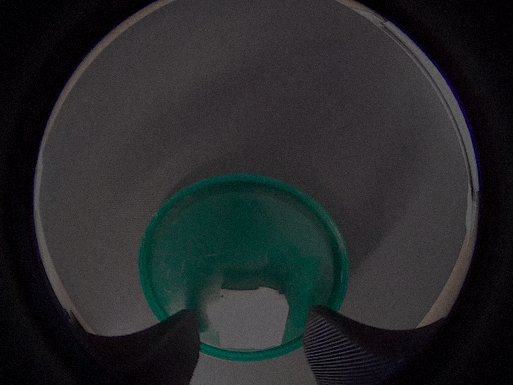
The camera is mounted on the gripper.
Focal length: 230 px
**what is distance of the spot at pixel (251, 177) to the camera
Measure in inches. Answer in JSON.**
{"estimate_in": 3.2}

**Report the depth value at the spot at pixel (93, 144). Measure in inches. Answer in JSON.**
{"estimate_in": 3.1}

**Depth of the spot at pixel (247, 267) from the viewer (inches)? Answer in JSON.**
{"estimate_in": 3.2}

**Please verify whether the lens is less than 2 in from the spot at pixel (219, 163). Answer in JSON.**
{"estimate": false}

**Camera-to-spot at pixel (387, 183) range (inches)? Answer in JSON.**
{"estimate_in": 3.5}

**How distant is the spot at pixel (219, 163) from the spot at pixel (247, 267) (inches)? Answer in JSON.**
{"estimate_in": 1.6}

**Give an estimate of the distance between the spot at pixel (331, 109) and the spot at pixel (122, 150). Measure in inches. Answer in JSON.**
{"estimate_in": 3.7}

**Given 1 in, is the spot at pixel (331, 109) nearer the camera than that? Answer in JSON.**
{"estimate": false}

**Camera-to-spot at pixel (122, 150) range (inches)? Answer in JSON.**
{"estimate_in": 3.2}

